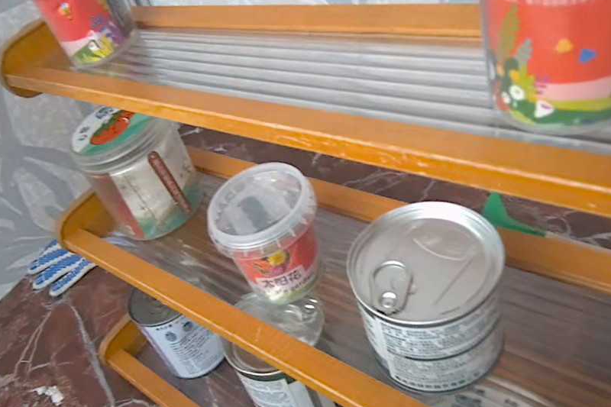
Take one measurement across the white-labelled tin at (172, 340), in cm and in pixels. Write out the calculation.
True span ≈ 9.4 cm
Edges: (130, 316), (215, 366)
Span in pixels = √((215 − 130)² + (366 − 316)²) = 99 px
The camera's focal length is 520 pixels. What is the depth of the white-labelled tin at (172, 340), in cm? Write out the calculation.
Depth = focal length × true span / span in pixels = 520 × 9.4 / 99 = 49.4 cm
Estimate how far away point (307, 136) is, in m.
0.218
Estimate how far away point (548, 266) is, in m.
0.298
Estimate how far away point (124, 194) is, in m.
0.414
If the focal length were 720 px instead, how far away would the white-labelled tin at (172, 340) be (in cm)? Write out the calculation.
Depth = focal length × true span / span in pixels = 720 × 9.4 / 99 = 68.4 cm
